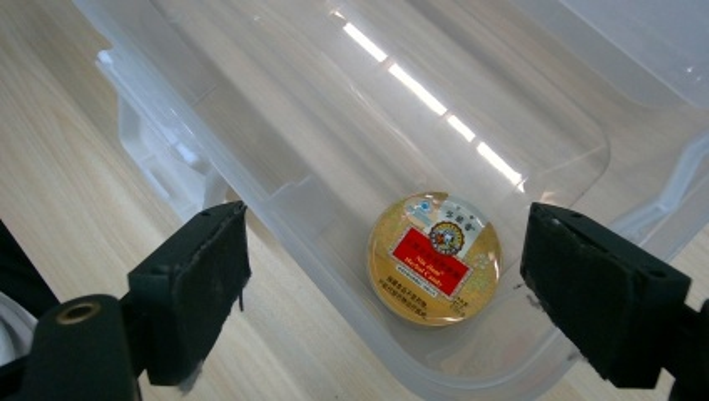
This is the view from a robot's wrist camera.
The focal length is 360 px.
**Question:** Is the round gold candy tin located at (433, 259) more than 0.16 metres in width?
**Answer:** nope

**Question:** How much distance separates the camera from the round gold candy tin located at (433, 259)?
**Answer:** 7.3 inches

